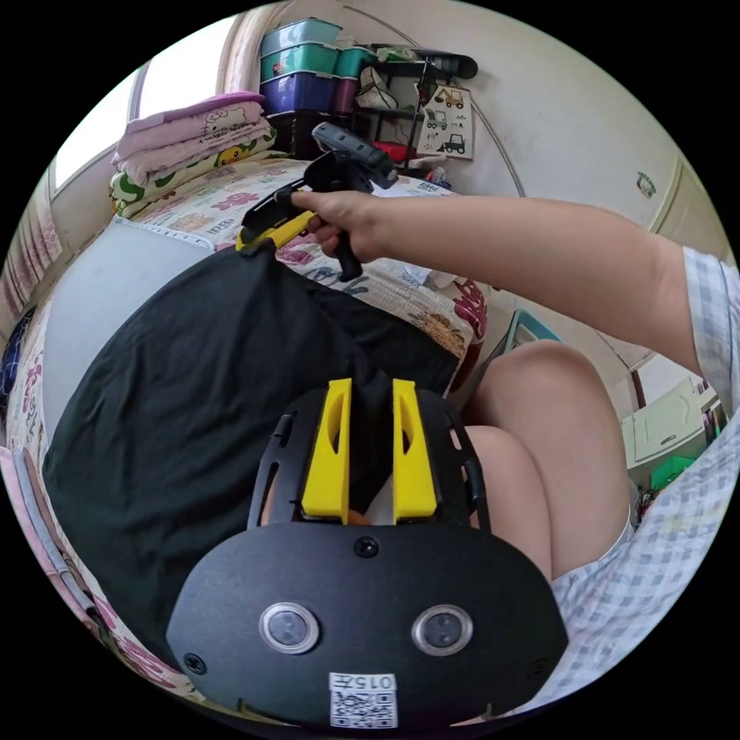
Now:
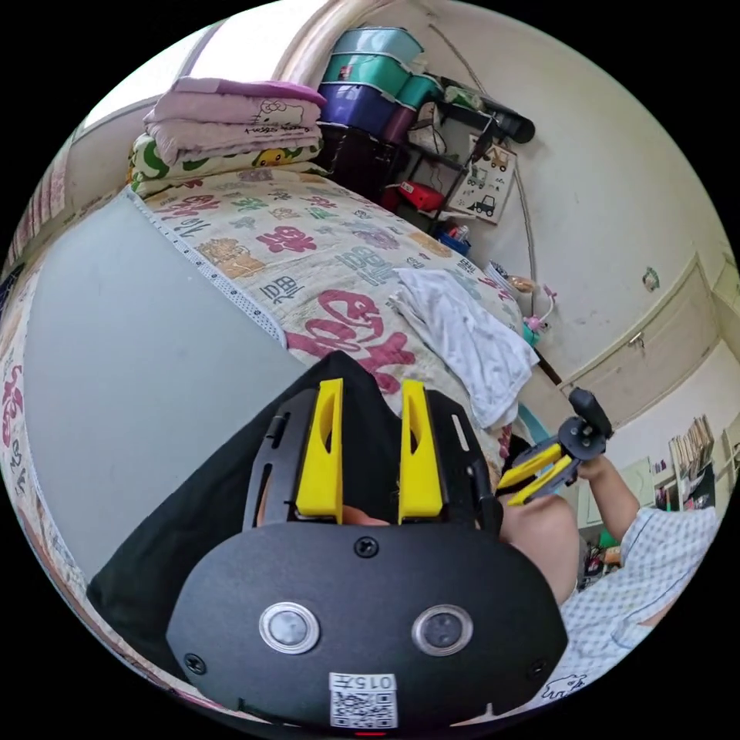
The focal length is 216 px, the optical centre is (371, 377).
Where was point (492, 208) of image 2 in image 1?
[462, 145]
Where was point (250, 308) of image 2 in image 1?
[194, 240]
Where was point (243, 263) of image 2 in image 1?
[197, 222]
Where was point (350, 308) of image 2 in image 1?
hidden
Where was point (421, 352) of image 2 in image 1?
hidden
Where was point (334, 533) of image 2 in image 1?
on the gripper
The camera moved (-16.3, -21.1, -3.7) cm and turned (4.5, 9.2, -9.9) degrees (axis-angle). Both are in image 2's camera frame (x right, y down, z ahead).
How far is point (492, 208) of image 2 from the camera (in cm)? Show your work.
Same point in image 1: (462, 145)
Lens distortion: too large to triangulate
Depth ≈ 126.8 cm
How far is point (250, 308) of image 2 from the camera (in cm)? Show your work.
Same point in image 1: (194, 240)
Lens distortion: too large to triangulate
Depth ≈ 29.5 cm
